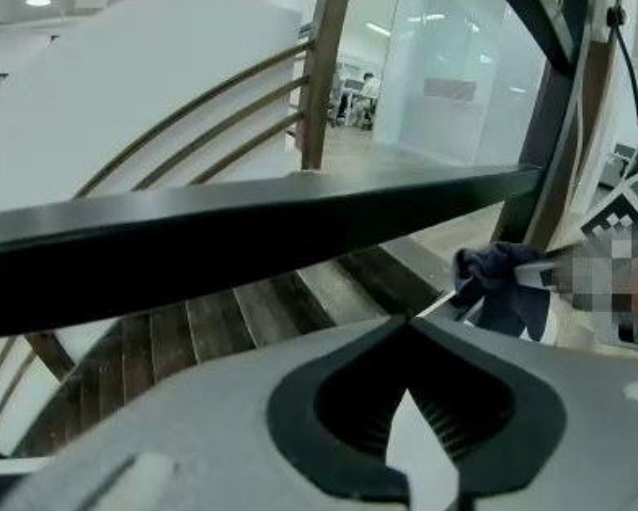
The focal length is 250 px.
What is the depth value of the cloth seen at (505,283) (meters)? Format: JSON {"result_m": 0.27}
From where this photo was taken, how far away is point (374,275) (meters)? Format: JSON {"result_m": 0.93}
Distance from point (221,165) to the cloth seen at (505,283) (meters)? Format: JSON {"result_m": 1.39}
